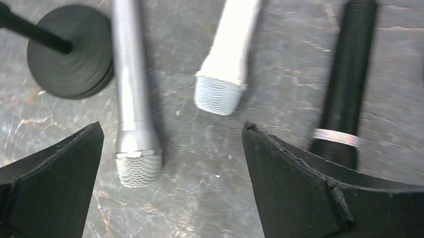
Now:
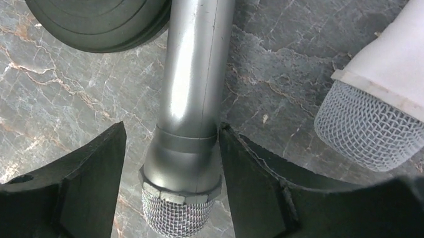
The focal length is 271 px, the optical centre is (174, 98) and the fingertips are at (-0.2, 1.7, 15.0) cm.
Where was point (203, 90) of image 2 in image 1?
[135, 96]
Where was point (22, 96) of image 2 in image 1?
[30, 140]
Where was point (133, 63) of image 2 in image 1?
[99, 101]
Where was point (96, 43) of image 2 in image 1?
[76, 91]
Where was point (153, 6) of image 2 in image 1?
[105, 65]
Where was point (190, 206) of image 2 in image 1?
[145, 158]
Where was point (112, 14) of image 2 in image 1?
[83, 73]
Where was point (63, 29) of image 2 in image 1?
[56, 89]
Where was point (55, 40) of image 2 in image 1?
[51, 98]
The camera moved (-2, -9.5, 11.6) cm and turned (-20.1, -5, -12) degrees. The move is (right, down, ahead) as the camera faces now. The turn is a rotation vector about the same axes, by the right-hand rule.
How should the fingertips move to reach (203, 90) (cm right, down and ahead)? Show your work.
Same point in image 1: (135, 96)
Lens distortion: small
Without the rotation = (135, 96) rotated by (20.1, 5, 12) degrees = (169, -9)
Disparity in y = -9 - 90 = -99 px
Pixels from centre = -9 - 98 = -107 px
Depth = (focal length * move down - pixels from centre * move ahead) / disparity = (271 * (-9.5) - (-107) * 11.6) / (-99) = (-2574.5 - (-1241.2)) / (-99) = -1333.3 / (-99) = 13.5 cm
Right of the camera = (x - centre x) * depth / focal length = (203 - 174) * 13.5 / 271 = 1.4 cm
Down from the camera = (y - centre y) * depth / focal length = (90 - 98) * 13.5 / 271 = -0.4 cm
From the fingertips = (right, down, depth) - fingertips = (1.4, -0.4, 13.5) - (-0.2, 1.7, 15.0) = (1.6, -2.1, -1.5) cm
Between the fingers? no
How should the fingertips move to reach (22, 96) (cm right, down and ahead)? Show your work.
Same point in image 1: (30, 140)
Lens distortion: small
Without the rotation = (30, 140) rotated by (20.1, 5, 12) degrees = (60, 16)
Disparity in y = 16 - 96 = -80 px
Pixels from centre = 16 - 98 = -82 px
Depth = (focal length * move down - pixels from centre * move ahead) / disparity = (271 * (-9.5) - (-82) * 11.6) / (-80) = (-2574.5 - (-951.2)) / (-80) = -1623.3 / (-80) = 20.3 cm
Right of the camera ≈ -11.6 cm
Down from the camera ≈ -0.1 cm
From the fingertips = (right, down, depth) - fingertips = (-11.6, -0.1, 20.3) - (-0.2, 1.7, 15.0) = (-11.4, -1.8, 5.3) cm
Between the fingers? no
